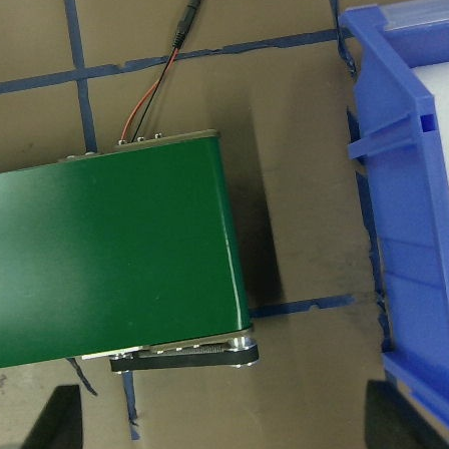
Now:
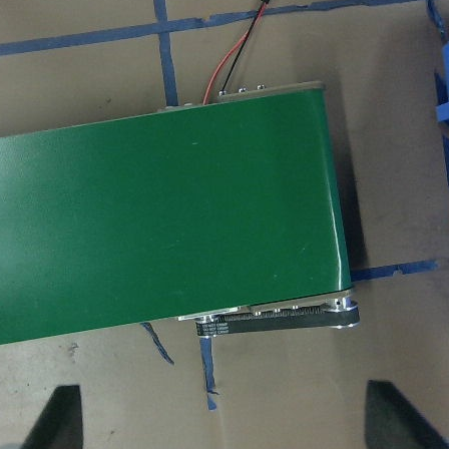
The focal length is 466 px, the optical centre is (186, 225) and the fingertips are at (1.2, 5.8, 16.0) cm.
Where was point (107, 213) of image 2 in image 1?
[19, 258]
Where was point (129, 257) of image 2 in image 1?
[40, 299]
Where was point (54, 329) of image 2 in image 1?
out of view
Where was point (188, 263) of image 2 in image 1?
[95, 304]
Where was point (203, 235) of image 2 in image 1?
[109, 278]
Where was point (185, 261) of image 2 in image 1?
[92, 302]
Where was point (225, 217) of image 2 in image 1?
[128, 261]
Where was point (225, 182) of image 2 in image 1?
[126, 228]
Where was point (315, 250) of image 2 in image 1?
[213, 292]
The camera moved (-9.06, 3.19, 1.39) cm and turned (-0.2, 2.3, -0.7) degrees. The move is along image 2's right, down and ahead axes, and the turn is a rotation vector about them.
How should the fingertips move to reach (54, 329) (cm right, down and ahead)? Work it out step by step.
Match in image 1: out of view, so can't triangulate
Estimated depth ≈ 34.3 cm
Right of the camera = (x − centre x) × depth ÷ focal length = (54 − 186) × 34.3 ÷ 466 = -9.7 cm
Down from the camera = (y − centre y) × depth ÷ focal length = (329 − 225) × 34.3 ÷ 466 = 7.7 cm
Offset = (right, down, depth) − fingertips = (-9.7, 7.7, 34.3) − (1.2, 5.8, 16.0) = (-10.9, 1.9, 18.3) cm
If I closed now, would that point be between the fingertips? no
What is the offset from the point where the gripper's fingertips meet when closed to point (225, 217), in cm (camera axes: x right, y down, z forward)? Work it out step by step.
Match in image 1: (128, 261)
Lens distortion: small
Without the rotation = (128, 261) rotated by (0.2, -2.3, 0.7) degrees = (108, 259)
Shift in x = 108 − 225 = -117 px
Pixels from centre = 108 − 186 = -78 px
Depth = (focal length × move right − pixels from centre × move ahead) ÷ shift = (466 × (-9.06) − (-78) × 1.39) ÷ (-117) = (-4221.96 − (-108.42)) ÷ (-117) = -4113.54 ÷ (-117) = 35.2 cm
Right of the camera = (x − centre x) × depth ÷ focal length = (225 − 186) × 35.2 ÷ 466 = 2.9 cm
Down from the camera = (y − centre y) × depth ÷ focal length = (217 − 225) × 35.2 ÷ 466 = -0.6 cm
Offset = (right, down, depth) − fingertips = (2.9, -0.6, 35.2) − (1.2, 5.8, 16.0) = (1.7, -6.4, 19.2) cm
If I closed now, would that point be between the fingertips? no
